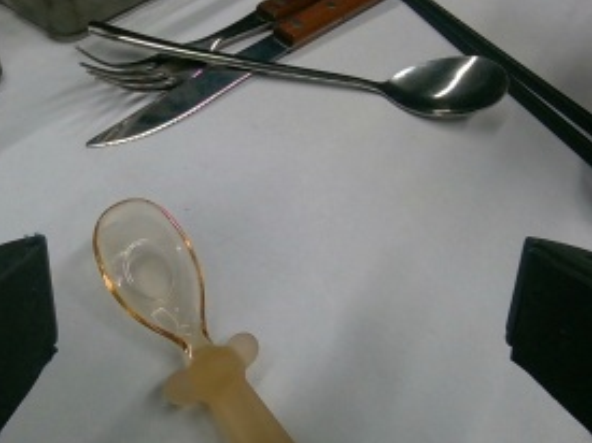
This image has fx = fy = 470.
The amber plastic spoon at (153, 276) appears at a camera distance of 6 inches.
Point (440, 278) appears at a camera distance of 6 inches.
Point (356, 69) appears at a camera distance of 9 inches.
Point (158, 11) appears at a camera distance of 9 inches.
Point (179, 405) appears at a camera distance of 5 inches.
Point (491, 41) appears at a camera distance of 11 inches.
